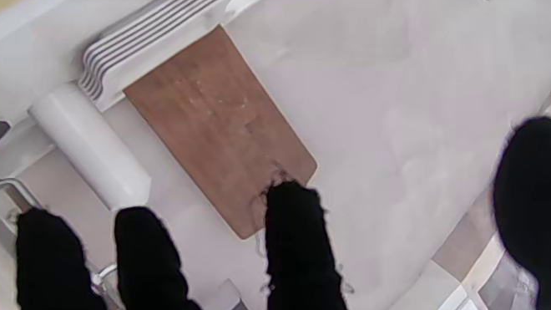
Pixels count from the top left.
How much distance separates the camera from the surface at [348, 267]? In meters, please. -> 0.669 m
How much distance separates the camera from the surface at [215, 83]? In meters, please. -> 0.591 m
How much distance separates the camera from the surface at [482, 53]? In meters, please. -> 0.856 m
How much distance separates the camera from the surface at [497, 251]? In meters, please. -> 0.807 m
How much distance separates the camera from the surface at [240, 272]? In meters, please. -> 0.611 m
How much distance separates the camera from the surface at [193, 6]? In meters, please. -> 0.564 m
